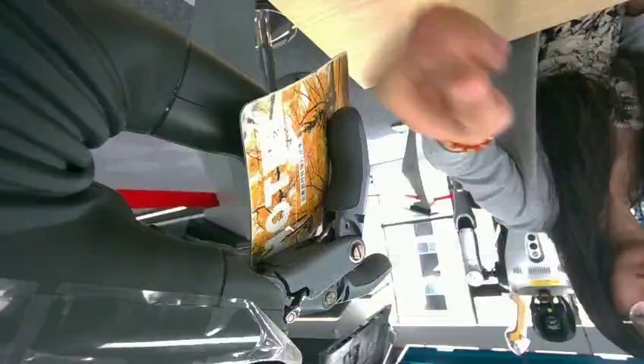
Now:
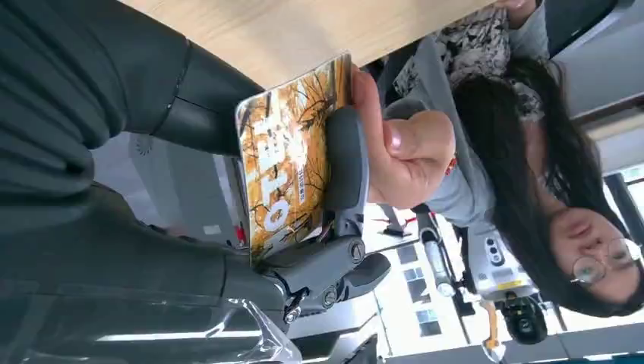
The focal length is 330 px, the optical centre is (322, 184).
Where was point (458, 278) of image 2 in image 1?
[489, 267]
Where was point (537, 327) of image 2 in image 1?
[566, 327]
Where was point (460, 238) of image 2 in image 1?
[498, 229]
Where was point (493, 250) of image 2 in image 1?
[533, 246]
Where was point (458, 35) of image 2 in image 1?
[562, 24]
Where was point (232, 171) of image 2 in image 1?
hidden
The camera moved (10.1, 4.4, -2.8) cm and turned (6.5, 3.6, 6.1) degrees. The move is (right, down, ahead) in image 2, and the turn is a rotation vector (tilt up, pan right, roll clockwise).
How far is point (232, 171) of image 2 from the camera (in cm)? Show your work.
Same point in image 1: hidden, so can't triangulate
Estimated depth ≈ 148.3 cm
